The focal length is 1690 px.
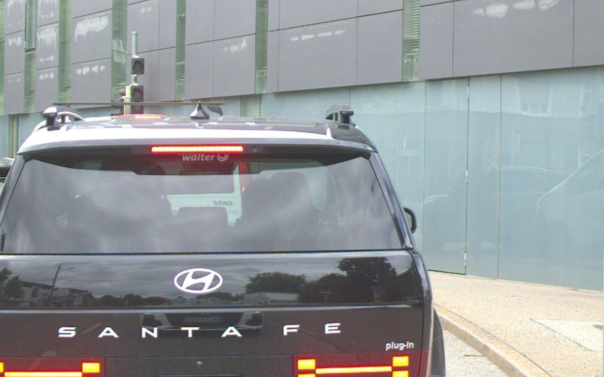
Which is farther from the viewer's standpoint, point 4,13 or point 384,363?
point 4,13

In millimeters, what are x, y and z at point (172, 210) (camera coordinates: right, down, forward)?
(-601, 100, 7816)

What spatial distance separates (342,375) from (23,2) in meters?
40.3

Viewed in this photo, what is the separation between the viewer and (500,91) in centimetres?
2312

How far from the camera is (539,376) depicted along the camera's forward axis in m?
11.2

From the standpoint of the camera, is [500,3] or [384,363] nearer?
[384,363]

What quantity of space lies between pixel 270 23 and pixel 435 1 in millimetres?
6159

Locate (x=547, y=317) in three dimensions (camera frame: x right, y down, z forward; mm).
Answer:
(2295, 1204, 15781)

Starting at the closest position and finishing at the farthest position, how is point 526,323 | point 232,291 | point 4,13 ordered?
point 232,291, point 526,323, point 4,13

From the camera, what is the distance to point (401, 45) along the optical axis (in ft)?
83.6

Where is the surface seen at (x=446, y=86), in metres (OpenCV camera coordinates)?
(2.10, -1.48, 24.48)

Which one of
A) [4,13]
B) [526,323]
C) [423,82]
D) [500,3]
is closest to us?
[526,323]

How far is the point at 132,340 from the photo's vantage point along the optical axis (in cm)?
576

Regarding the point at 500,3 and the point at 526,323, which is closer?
the point at 526,323

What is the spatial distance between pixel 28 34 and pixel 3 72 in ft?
9.10

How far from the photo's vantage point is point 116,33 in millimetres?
38025

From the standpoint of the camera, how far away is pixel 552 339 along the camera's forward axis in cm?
1377

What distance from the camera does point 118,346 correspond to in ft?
18.8

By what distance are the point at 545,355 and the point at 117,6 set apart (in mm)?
26729

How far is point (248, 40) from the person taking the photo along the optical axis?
3119cm

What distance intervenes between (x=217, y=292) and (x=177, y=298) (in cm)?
34

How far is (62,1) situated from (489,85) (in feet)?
67.0

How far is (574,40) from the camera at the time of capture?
2122 centimetres
